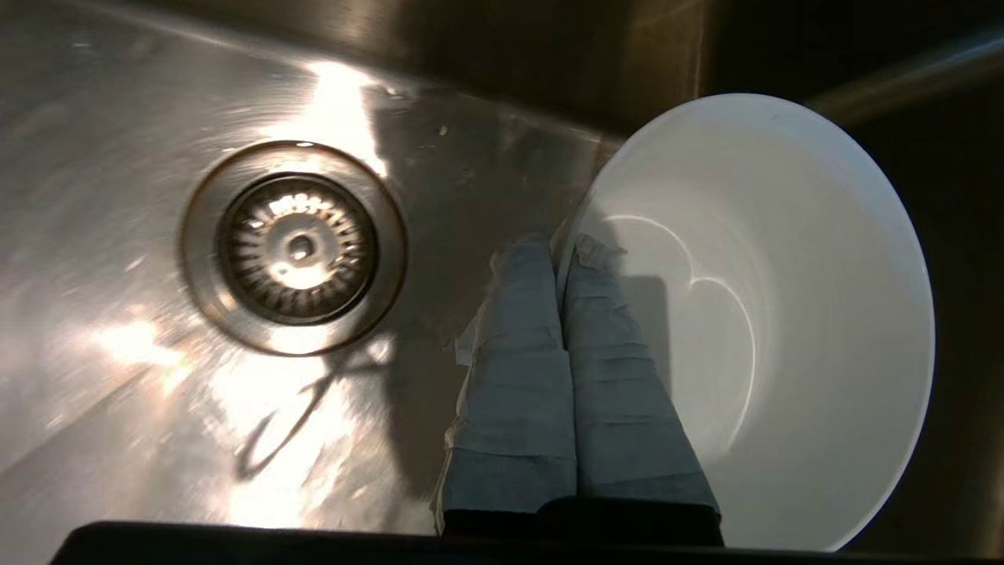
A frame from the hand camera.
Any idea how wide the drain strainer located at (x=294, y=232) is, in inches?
4.6 inches
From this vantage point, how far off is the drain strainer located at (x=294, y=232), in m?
0.277 meters
